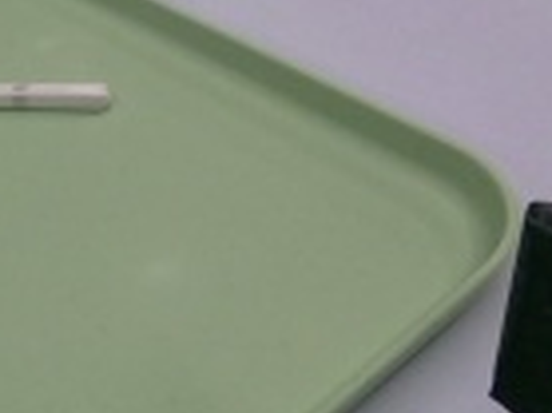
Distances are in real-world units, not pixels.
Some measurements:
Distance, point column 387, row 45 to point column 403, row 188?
Roughly 3.1 inches.
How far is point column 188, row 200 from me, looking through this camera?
Roughly 9.9 inches.
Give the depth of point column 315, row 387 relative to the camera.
Roughly 7.9 inches.
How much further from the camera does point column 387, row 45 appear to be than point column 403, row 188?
Roughly 2.4 inches.
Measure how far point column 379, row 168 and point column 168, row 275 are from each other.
Roughly 2.8 inches.
